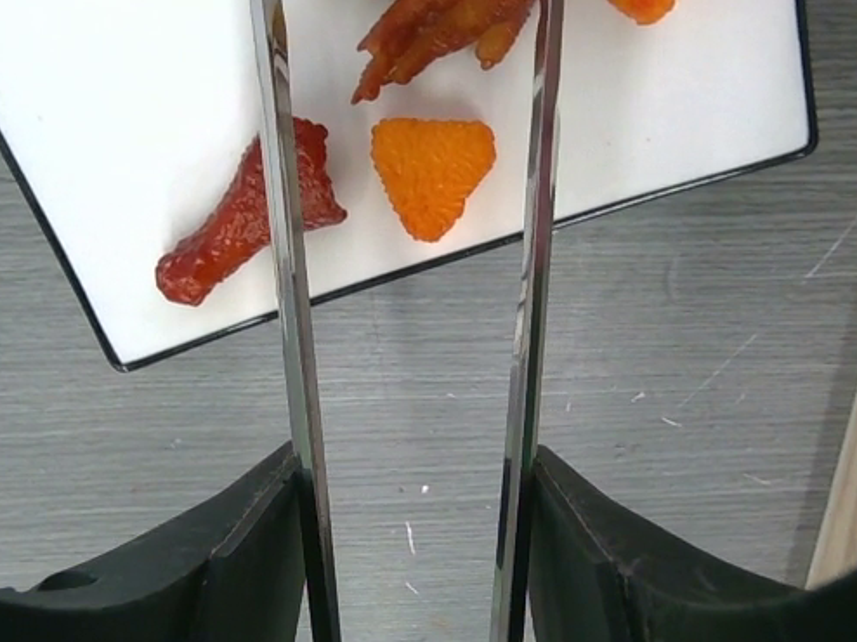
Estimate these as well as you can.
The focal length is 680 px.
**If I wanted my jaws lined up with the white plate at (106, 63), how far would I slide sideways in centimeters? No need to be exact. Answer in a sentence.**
Measured sideways from the fingers, the position of the white plate is 8 centimetres left.

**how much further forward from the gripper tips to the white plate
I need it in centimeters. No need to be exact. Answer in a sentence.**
The forward offset of the white plate from the gripper's fingertips along the gripper's pointing direction is 9 centimetres.

